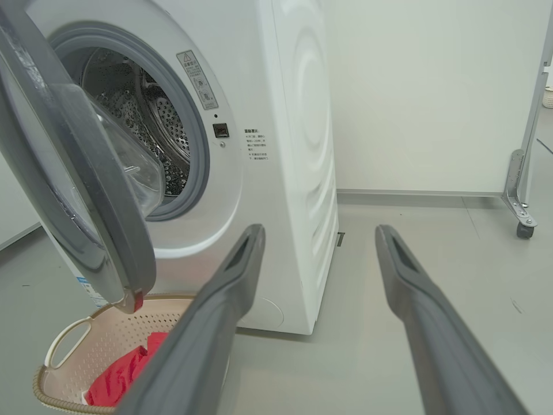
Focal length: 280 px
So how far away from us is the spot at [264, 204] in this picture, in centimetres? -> 44.1
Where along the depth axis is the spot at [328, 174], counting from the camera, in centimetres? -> 75.1
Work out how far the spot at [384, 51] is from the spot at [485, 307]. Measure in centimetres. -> 71.7
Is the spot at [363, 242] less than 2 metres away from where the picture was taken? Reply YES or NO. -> YES
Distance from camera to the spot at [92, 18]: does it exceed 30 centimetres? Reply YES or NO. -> YES
